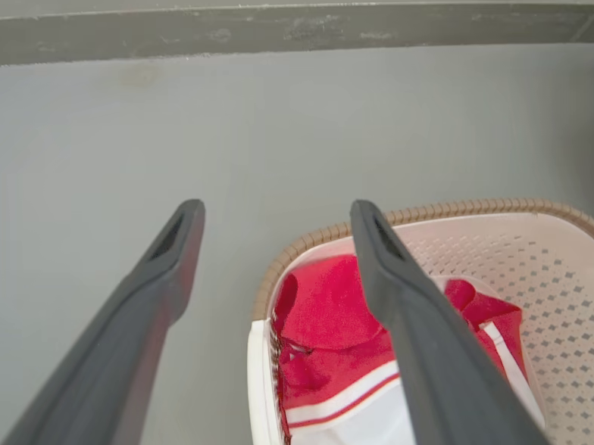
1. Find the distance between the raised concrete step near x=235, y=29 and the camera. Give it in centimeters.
47.5 cm
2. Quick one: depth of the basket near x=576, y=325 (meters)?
0.334 m
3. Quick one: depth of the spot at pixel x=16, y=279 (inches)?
14.3 in
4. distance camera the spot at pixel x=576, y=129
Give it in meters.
0.512 m
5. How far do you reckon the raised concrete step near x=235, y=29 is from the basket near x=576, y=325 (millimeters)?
492 mm
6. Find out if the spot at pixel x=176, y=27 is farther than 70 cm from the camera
no
